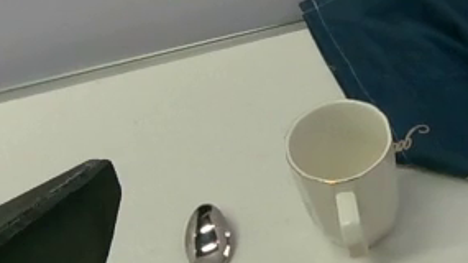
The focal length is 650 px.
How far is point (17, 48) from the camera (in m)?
0.79
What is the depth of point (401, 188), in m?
0.59
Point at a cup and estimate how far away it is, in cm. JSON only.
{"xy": [339, 143], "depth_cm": 53.4}
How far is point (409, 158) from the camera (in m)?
0.60
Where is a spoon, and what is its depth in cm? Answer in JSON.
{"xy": [207, 234], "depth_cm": 56.5}
